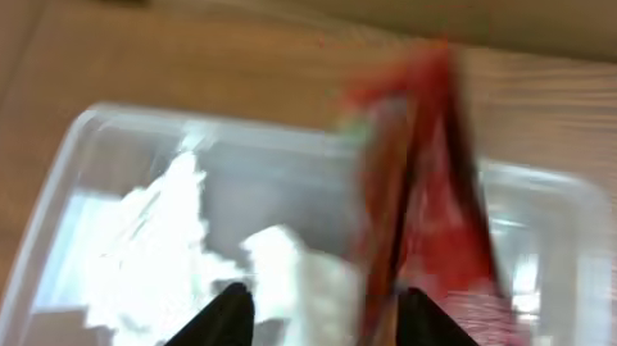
The depth of the tub located at (69, 183) is 288 mm.
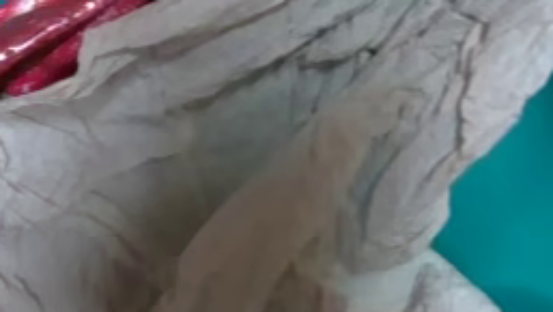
The depth of pixel (108, 89) is 105 mm.
